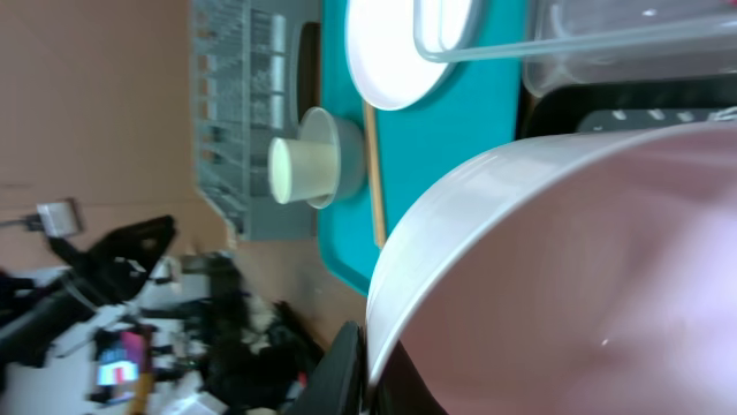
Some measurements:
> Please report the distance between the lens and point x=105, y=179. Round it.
37 inches
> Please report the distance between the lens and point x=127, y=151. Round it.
38 inches
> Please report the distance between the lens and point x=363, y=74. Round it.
16 inches
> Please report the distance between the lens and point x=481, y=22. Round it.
11 inches
